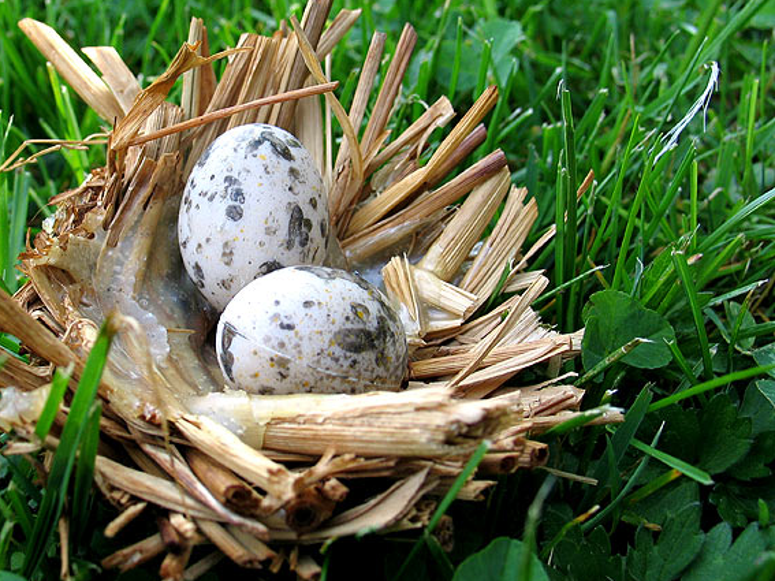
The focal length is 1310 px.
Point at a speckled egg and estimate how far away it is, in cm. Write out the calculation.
Position in the image: (310, 335)
Edge pixels: (218, 331), (405, 338)
Size in the image = √((405 - 218)² + (338 - 331)²) = 187 px
True size ≈ 3.1 cm
Depth = focal length × true size / size in the image = 1310 × 3.1 / 187 = 21.7 cm
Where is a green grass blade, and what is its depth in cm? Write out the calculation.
Position in the image: (67, 450)
Edge pixels: (29, 576), (105, 321)
Size in the image = √((105 - 29)² + (576 - 321)²) = 266 px
True size ≈ 3.8 cm
Depth = focal length × true size / size in the image = 1310 × 3.8 / 266 = 18.7 cm
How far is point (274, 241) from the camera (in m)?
0.231
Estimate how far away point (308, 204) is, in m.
0.233
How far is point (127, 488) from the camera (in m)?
0.191
